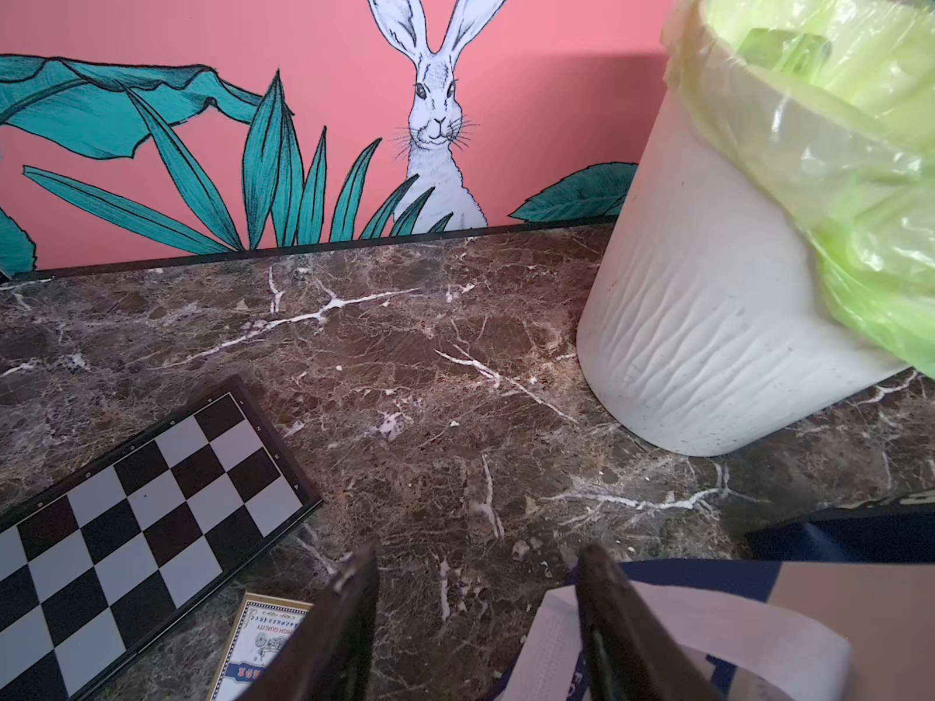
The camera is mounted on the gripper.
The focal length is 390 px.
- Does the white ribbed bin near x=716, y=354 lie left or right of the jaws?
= right
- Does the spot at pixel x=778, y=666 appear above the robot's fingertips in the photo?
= no
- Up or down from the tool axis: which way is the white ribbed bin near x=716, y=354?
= down
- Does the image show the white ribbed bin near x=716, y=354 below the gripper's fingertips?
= no
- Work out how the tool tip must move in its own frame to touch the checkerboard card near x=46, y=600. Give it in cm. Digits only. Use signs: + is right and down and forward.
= [-28.9, 18.1, 10.1]
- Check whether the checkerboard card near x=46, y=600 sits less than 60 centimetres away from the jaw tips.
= yes
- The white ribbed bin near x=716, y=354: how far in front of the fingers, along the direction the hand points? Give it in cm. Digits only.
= 18.6
